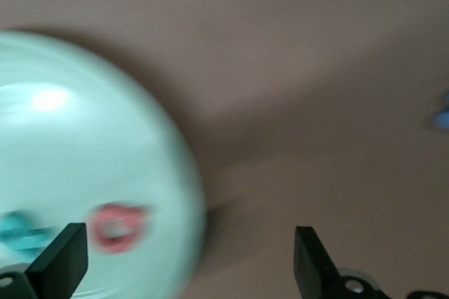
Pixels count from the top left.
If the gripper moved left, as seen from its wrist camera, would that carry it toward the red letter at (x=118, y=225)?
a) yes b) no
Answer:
a) yes
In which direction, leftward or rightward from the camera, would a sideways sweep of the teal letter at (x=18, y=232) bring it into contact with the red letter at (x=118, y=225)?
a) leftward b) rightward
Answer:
b) rightward
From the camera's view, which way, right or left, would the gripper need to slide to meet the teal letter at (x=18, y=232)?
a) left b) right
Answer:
a) left
